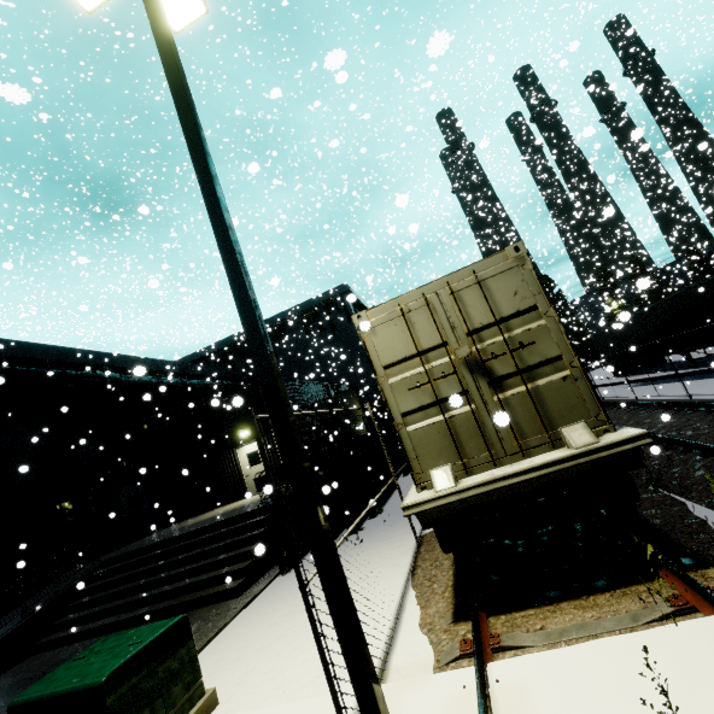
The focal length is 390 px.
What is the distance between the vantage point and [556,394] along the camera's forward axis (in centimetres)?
497

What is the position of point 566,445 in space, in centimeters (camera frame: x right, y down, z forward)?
(253, 108, 477)

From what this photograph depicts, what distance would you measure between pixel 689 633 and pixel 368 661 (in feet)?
8.80

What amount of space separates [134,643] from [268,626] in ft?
9.57

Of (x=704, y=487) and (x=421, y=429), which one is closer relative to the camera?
(x=421, y=429)

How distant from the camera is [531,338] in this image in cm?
511

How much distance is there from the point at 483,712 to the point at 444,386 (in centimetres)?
329

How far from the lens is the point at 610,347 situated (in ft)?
93.5

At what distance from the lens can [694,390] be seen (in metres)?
15.3

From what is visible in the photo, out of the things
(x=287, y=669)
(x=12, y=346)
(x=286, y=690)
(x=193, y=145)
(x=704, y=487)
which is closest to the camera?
(x=193, y=145)

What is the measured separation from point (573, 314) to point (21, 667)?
85205 millimetres

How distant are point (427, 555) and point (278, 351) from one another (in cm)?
3136

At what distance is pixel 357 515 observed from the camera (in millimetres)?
12176

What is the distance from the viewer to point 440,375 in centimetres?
537

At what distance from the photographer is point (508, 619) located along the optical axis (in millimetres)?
4545

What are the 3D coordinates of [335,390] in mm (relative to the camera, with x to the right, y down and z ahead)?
(-1597, 2471, 28630)

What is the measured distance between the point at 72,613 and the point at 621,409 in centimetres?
1962

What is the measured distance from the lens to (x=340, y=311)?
35.9 meters

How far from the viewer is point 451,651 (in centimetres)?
426

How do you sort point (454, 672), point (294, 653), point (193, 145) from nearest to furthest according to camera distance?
point (454, 672)
point (193, 145)
point (294, 653)

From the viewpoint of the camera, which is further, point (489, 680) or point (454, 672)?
point (454, 672)

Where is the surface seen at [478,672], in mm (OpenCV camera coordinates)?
(1078, 2818, 3506)

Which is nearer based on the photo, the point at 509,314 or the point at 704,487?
the point at 509,314
